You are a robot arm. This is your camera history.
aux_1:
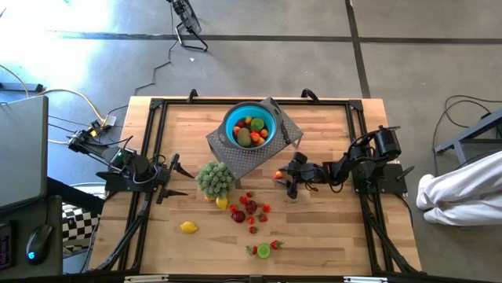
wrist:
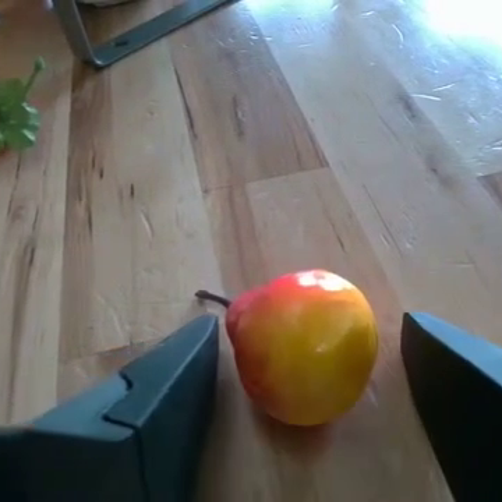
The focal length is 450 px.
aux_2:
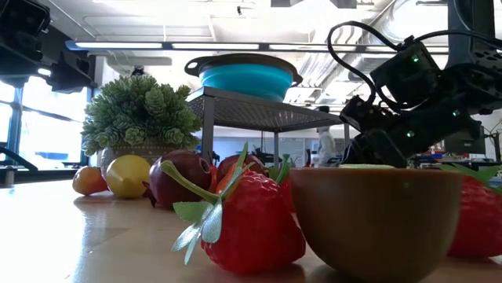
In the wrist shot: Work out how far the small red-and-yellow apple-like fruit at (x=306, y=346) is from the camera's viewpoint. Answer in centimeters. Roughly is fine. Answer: approximately 9 centimetres
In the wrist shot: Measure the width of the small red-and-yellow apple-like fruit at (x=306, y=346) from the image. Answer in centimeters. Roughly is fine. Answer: approximately 3 centimetres
